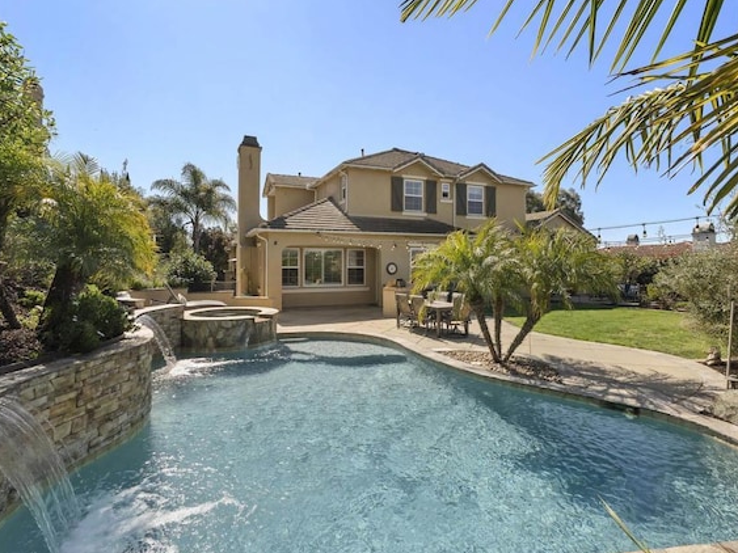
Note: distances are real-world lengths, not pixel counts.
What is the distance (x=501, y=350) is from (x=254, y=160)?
1516cm

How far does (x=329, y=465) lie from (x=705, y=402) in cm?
649

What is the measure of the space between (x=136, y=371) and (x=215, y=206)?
1115 inches

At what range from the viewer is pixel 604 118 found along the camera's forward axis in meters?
3.62

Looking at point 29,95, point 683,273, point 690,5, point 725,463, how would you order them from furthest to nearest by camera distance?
point 683,273
point 29,95
point 725,463
point 690,5

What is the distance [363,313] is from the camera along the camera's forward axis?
17.8m

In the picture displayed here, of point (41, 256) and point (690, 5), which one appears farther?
point (41, 256)

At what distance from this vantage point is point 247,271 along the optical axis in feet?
70.5

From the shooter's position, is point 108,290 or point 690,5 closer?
point 690,5

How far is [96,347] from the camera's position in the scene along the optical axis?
6.11 meters

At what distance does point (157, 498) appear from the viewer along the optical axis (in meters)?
4.75

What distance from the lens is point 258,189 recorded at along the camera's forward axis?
2008 centimetres

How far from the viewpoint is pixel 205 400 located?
795cm

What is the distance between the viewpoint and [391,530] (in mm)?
4226

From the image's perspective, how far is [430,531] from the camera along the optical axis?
421 centimetres

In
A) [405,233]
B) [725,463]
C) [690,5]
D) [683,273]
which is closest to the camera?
[690,5]

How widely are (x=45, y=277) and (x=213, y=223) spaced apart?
2588 cm

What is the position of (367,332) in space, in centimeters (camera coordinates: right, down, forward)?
(-4, 185, 1352)

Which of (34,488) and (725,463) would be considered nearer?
(34,488)

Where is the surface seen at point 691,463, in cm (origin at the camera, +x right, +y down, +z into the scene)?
(439, 254, 547)

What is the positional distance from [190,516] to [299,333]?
9161 mm

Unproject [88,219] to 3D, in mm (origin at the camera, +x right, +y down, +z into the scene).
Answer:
(-4326, -883, 6303)

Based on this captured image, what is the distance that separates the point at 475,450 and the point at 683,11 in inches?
218
